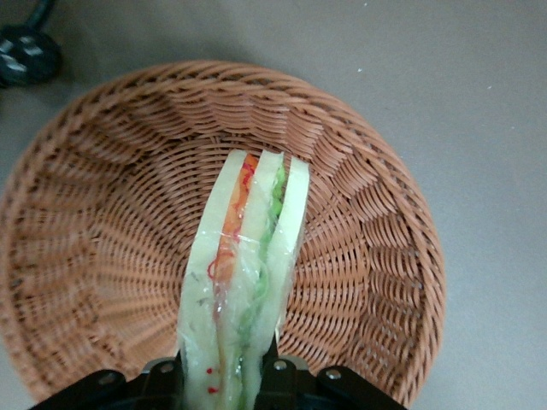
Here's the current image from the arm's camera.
Input: The sandwich at 244,282 is how far from the camera (cm)?
Output: 14.0
Input: Could you tell me how far apart pixel 526,322 and pixel 399,252 really are (cm)?
Output: 13.9
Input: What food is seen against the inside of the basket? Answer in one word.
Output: Sandwich
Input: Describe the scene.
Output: A wrapped sandwich with white bread and red and green fillings is over a round brown wicker basket, with black gripper fingers at its lower end. The basket rests on a plain grey surface. A dark, shiny object is partly visible in the top left corner.
Input: Of pixel 399,252 and pixel 526,322, which sits deeper in the scene?
Output: pixel 526,322
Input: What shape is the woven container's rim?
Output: Round, roughly circular
Input: 50 cm — is pixel 482,277 closer than that to the camera? Yes or no?
Output: yes
